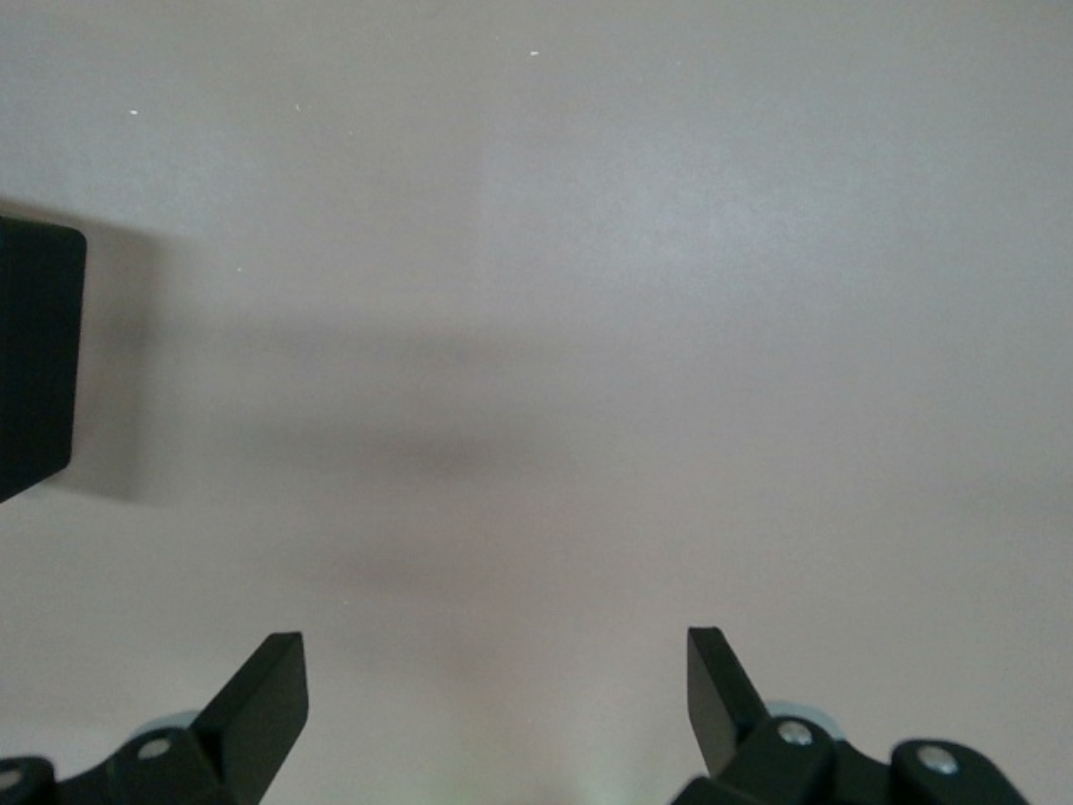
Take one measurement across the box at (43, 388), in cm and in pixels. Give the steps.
Actual size ≈ 22.2 cm
Edge pixels: (43, 223), (43, 480)
Size in the image = 480 - 223 = 257 px
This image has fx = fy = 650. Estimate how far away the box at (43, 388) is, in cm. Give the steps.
Distance = focal length * actual size / size in the image = 650 * 22.2 / 257 = 56.1 cm
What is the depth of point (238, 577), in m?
0.619
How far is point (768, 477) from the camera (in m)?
0.576
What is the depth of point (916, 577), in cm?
58.9
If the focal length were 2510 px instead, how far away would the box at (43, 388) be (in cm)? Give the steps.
Distance = focal length * actual size / size in the image = 2510 * 22.2 / 257 = 216.8 cm
